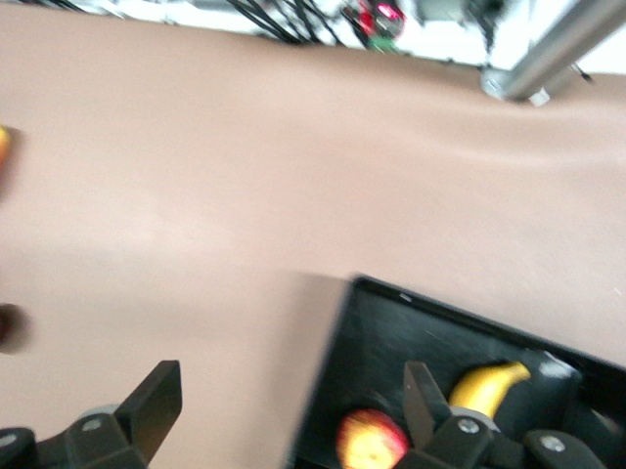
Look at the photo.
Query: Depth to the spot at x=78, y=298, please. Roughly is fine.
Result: Roughly 47 cm
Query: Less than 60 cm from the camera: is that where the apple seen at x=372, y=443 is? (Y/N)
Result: Y
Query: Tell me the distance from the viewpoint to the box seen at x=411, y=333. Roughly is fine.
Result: Roughly 45 cm
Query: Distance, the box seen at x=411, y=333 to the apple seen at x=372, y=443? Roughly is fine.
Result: Roughly 13 cm
